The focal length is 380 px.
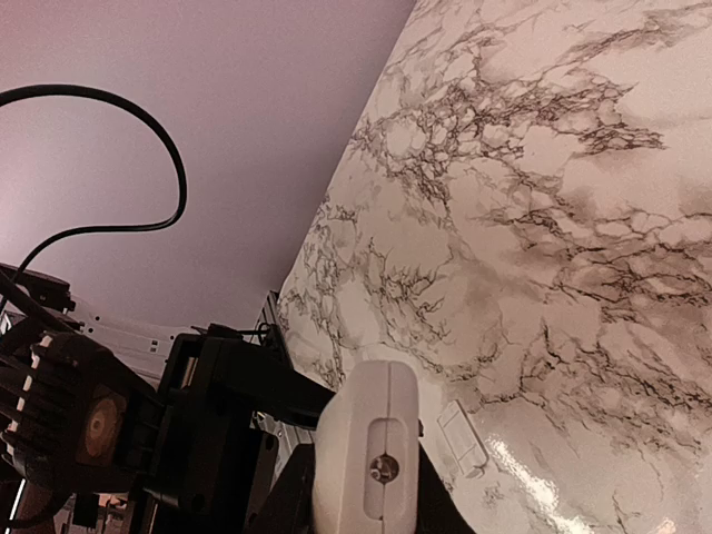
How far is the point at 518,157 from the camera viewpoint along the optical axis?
278 millimetres

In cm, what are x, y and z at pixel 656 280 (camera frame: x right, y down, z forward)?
(16.2, 0.9, 15.5)

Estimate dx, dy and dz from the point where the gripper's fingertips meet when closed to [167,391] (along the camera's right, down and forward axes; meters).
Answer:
(-0.073, -0.002, 0.040)

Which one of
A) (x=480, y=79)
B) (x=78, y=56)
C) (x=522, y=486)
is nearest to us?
(x=522, y=486)

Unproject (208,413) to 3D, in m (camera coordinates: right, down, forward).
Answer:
(-0.051, 0.055, 0.129)

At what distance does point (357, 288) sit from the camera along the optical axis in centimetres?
45.3

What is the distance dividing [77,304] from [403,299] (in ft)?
1.374

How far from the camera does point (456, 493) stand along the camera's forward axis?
8.87 inches

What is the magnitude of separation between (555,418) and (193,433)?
18.8 cm

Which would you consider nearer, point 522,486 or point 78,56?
point 522,486

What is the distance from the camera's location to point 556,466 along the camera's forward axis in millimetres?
172

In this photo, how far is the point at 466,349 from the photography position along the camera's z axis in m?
0.268

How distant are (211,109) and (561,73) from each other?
1.886ft

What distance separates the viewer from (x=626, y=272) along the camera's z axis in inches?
6.85

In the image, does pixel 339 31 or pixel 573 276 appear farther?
pixel 339 31

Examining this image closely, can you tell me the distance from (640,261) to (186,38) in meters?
0.725

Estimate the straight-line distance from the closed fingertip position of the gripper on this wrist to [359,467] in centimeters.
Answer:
3.6

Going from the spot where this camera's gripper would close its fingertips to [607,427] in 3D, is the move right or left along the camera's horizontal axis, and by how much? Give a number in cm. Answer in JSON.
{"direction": "right", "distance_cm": 13.3}

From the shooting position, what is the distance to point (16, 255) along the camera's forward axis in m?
0.579

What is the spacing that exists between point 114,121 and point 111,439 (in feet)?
2.227

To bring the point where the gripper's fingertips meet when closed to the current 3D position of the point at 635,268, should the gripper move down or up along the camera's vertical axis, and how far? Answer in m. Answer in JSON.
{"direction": "up", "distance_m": 0.049}

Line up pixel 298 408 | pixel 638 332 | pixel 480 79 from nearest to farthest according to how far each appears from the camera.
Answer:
pixel 298 408
pixel 638 332
pixel 480 79

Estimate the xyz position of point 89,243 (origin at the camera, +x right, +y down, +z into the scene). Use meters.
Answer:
(-0.498, -0.041, 0.627)

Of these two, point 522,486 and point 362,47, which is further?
point 362,47

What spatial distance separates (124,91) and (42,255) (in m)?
0.359

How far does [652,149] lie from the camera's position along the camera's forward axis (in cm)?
17.2

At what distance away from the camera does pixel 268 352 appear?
0.608 m
